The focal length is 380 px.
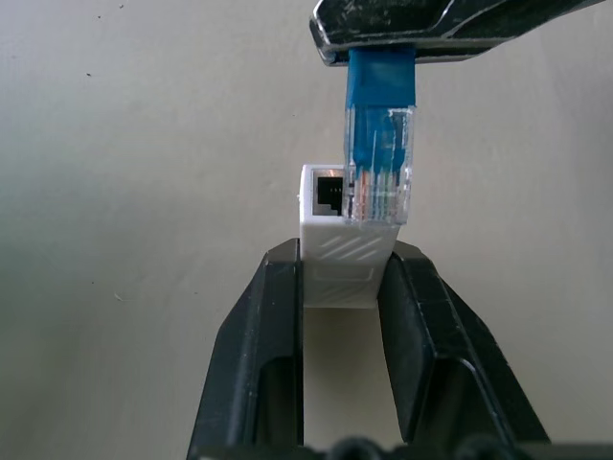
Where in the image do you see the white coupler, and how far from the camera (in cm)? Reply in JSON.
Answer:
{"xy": [335, 251], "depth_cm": 8.0}

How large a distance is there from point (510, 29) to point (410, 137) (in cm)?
2.4

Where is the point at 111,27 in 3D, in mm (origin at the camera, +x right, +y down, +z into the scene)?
(-67, -70, 128)

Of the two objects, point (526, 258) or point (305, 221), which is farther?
point (526, 258)

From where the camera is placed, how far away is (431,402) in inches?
2.54

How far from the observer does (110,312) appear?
0.090 m

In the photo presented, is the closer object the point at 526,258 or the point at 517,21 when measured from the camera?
the point at 517,21

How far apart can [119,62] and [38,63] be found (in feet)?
0.079

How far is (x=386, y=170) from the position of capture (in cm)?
6.9

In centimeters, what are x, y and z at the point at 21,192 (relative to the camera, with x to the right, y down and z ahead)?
(-7.6, -1.1, 9.9)

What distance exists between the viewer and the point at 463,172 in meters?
0.120

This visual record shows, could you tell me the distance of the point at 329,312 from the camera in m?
0.095

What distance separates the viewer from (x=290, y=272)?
0.251ft

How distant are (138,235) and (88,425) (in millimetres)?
45

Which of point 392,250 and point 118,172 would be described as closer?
point 392,250

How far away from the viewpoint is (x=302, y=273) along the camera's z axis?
80 mm

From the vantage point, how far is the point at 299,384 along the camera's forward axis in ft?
0.206

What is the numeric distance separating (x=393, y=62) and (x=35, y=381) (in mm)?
98

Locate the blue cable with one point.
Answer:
(381, 143)
